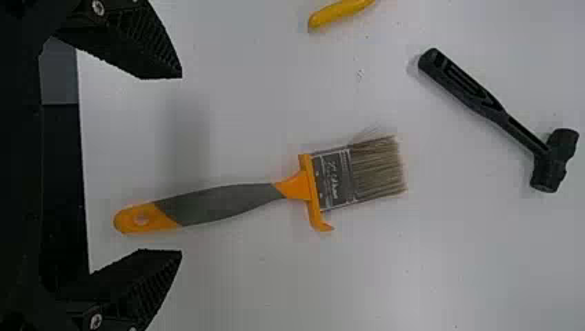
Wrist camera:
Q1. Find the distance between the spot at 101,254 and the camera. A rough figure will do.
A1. 206 millimeters.

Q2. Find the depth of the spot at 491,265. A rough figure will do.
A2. 311 millimeters.

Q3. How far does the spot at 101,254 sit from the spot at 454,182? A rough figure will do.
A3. 309 millimeters.

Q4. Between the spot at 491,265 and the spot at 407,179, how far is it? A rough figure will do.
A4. 141 millimeters.

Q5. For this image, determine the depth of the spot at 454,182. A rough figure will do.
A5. 295 millimeters.

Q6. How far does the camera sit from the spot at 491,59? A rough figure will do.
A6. 306 millimeters.

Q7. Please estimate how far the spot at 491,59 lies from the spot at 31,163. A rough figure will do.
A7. 375 millimeters.

